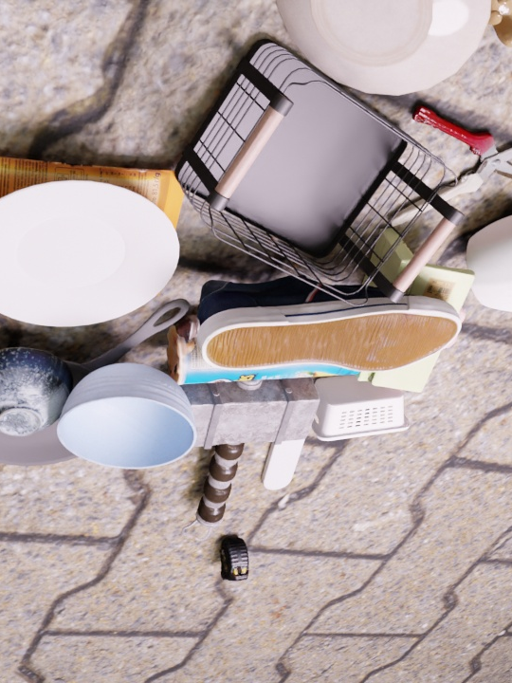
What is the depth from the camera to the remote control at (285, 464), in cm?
122.0
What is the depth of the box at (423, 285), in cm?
101.6
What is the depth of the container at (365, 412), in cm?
113.4
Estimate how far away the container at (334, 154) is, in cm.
82.5
